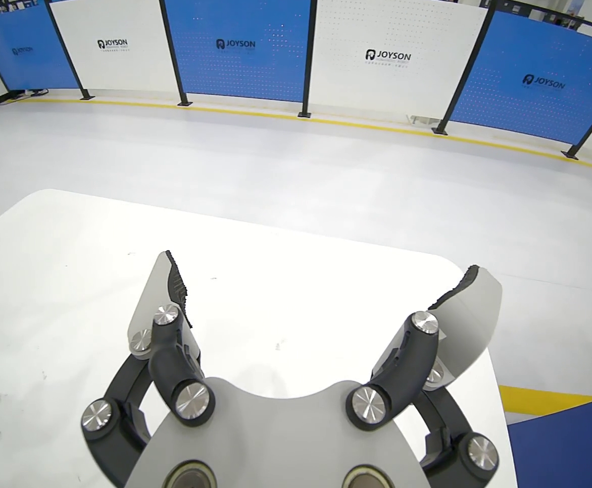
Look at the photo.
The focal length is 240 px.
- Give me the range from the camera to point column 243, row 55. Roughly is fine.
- The depth of point column 243, row 55 is 89 inches.
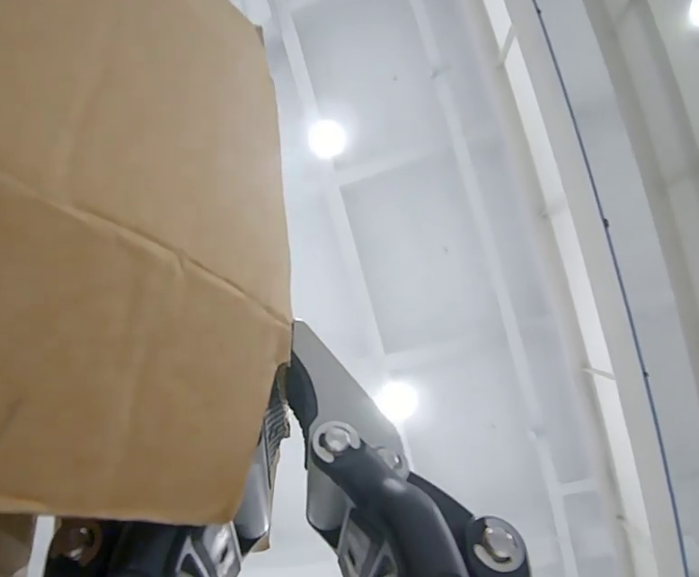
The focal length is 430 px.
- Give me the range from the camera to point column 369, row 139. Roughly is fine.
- The depth of point column 369, row 139 is 204 inches.
